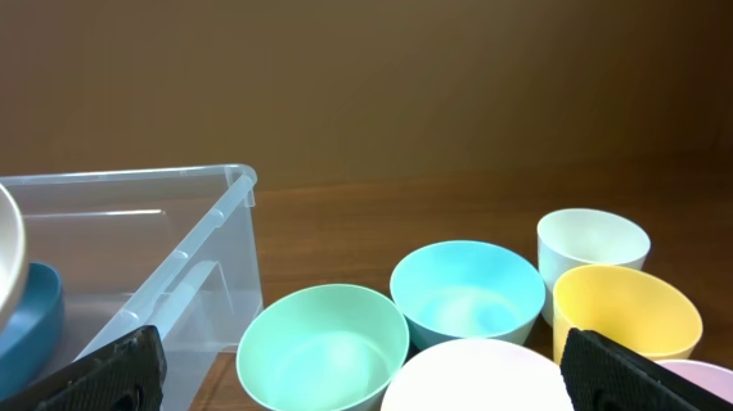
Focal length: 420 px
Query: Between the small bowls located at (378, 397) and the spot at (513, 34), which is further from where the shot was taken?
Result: My answer is the spot at (513, 34).
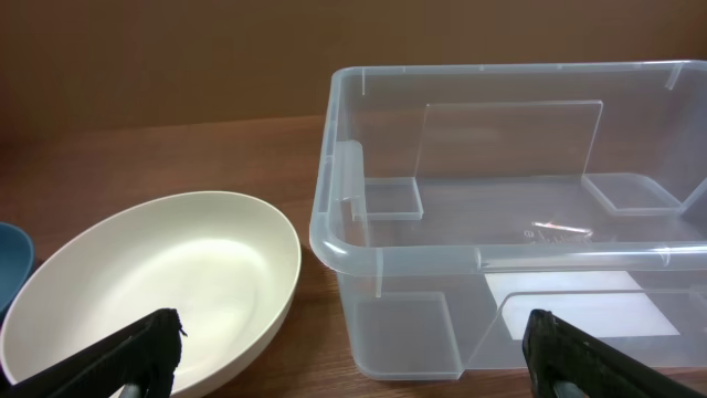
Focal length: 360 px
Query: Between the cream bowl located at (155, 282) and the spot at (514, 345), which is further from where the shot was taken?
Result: My answer is the cream bowl located at (155, 282).
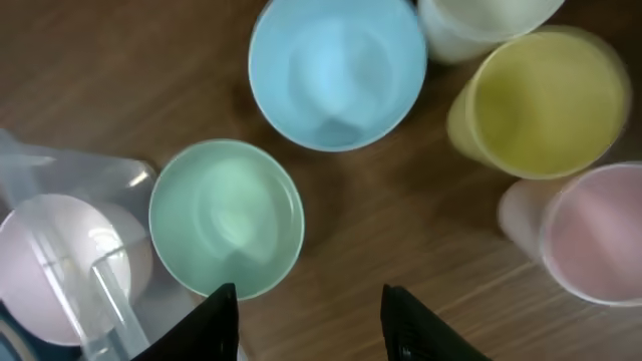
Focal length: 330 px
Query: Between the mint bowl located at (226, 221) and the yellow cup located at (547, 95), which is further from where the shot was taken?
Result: My answer is the mint bowl.
